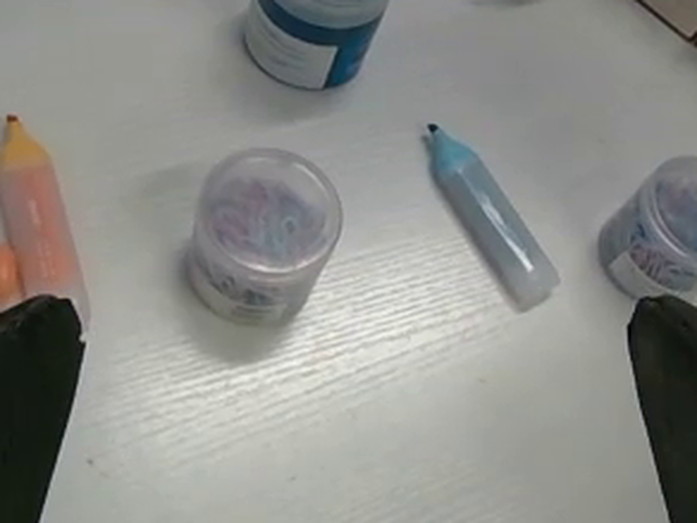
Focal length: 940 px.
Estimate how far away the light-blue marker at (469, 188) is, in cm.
46.5
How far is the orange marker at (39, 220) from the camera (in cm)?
37.9
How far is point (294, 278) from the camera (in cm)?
37.5
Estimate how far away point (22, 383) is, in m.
0.129
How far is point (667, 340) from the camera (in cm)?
13.5
